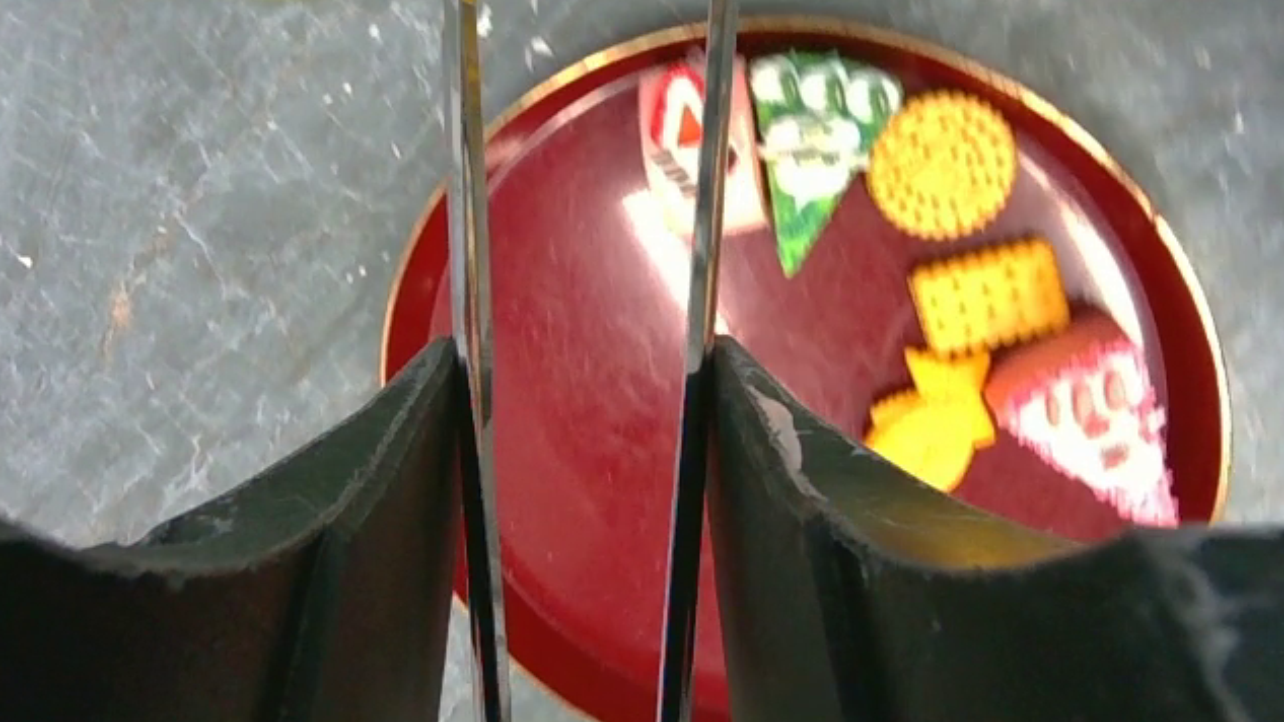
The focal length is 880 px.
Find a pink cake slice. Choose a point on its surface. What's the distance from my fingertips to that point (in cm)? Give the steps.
Where the fingertips would meet: pixel (584, 358), depth ~ 14.9 cm
Pink cake slice: pixel (1067, 392), depth ~ 27.4 cm
Ahead = object depth - fingertip depth = 27.4 - 14.9 = 12.5 cm
Right of the fingertips ~ 15.0 cm
Down from the fingertips ~ 2.7 cm
Distance = sqrt(ahead**2 + right**2 + down**2) = sqrt(12.5**2 + 15.0**2 + 2.7**2) = 19.7 cm
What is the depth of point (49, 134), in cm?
40.3
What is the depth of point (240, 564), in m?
0.056
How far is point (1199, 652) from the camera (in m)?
0.034
